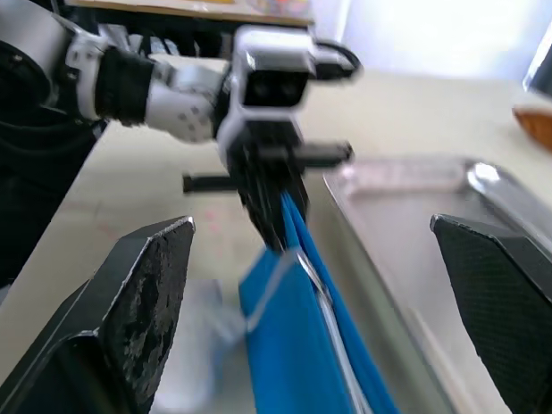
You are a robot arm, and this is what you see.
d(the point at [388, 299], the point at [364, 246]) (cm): 4.2
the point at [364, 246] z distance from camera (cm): 26.6
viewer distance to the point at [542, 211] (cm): 34.3
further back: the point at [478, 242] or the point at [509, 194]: point at [509, 194]
